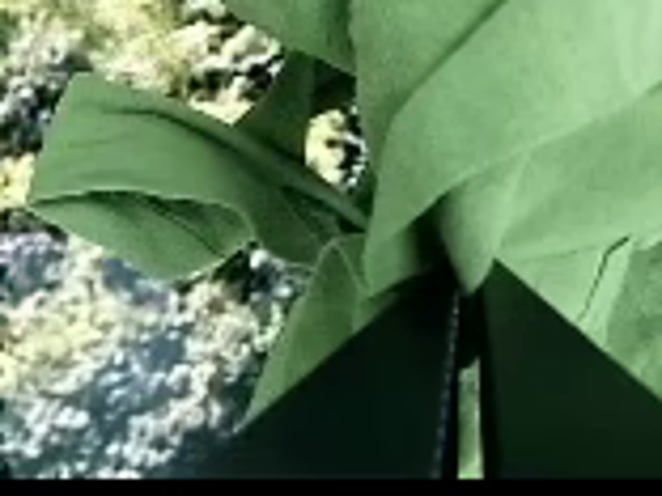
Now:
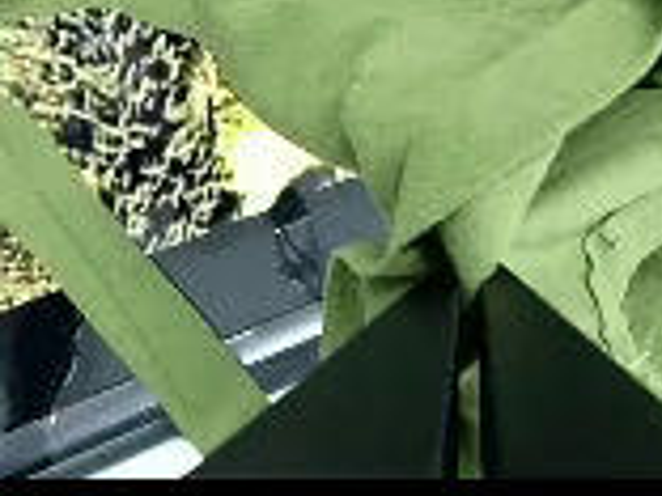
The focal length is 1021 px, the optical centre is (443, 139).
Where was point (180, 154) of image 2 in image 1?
out of view
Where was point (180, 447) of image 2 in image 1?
out of view
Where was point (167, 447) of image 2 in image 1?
out of view
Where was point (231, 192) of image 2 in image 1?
out of view
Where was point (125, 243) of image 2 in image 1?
out of view
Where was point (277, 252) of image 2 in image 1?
out of view
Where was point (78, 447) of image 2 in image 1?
out of view
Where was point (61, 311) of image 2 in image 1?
out of view
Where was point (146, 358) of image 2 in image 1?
out of view
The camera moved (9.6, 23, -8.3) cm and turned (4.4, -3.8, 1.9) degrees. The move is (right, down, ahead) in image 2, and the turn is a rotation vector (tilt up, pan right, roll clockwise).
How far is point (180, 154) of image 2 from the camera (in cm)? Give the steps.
In image 1: out of view, so can't triangulate
Estimated depth ≈ 37.0 cm
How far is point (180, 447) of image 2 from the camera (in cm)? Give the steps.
In image 1: out of view, so can't triangulate
Estimated depth ≈ 37.4 cm
